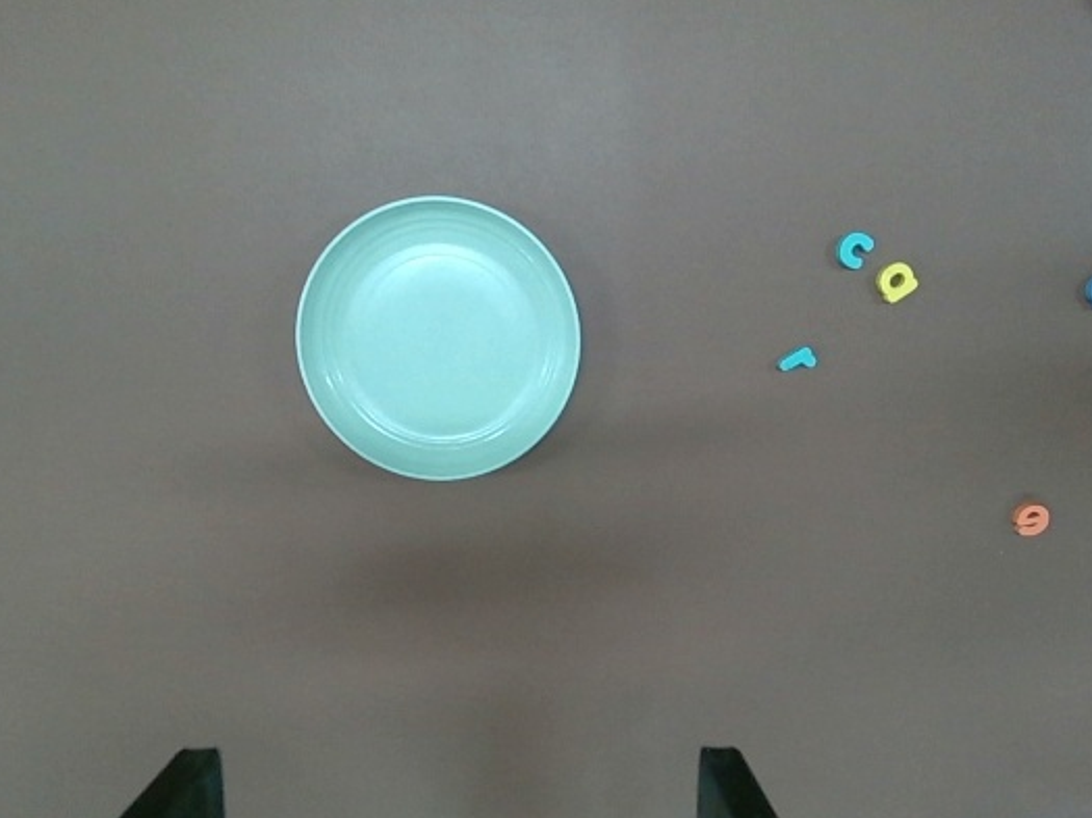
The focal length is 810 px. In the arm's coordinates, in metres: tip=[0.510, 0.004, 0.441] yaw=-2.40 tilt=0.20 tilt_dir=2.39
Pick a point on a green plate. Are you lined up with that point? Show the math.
Green plate: pixel (439, 340)
Where the gripper would land: (490, 374)
Error right in the picture ≈ -0.036 m
Error up in the picture ≈ 0.025 m
Picture right, in the arm's axes = (cos(yaw), sin(yaw)) = (cos(-2.40), sin(-2.40)) = (-0.737, -0.675)
Picture up, in the arm's axes = (-sin(yaw), cos(yaw)) = (0.675, -0.737)
Move = error right · picture right + error up · picture up = -0.036 · (-0.737, -0.675) + 0.025 · (0.675, -0.737) = (0.043, 0.006) m
New position = tip + move = (0.510, 0.004) + (0.043, 0.006) = (0.553, 0.010) m
Distance to move = √(0.043² + 0.006²) = 0.043 m
Lined up (within 0.02 m)? 0.043 ≥ 0.02, so no
